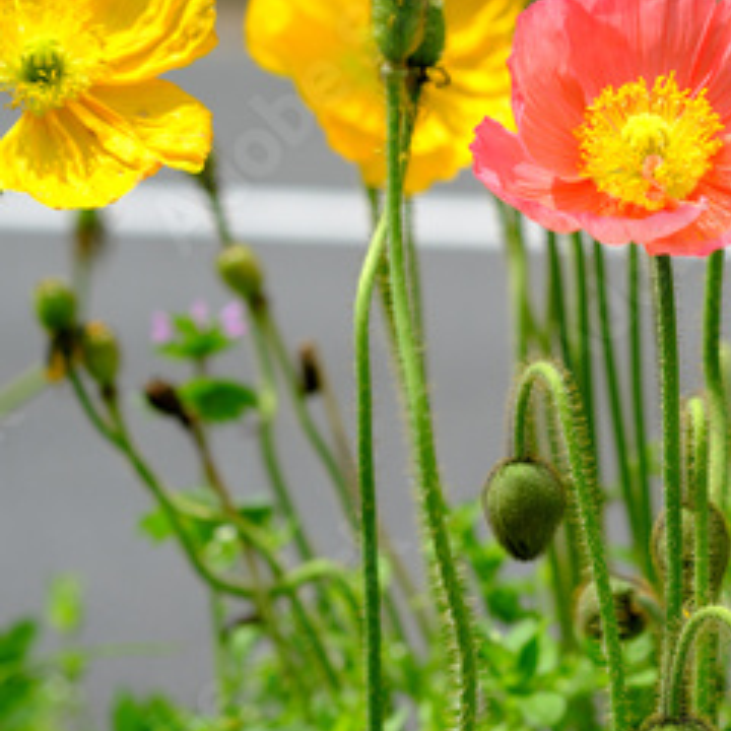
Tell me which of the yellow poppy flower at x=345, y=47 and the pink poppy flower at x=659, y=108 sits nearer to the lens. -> The pink poppy flower sits closer.
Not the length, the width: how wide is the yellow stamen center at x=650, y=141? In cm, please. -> Something like 3 cm.
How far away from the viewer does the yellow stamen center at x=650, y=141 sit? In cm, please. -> Roughly 65 cm.
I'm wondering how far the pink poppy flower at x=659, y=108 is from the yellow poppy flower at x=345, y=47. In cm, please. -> Roughly 17 cm.
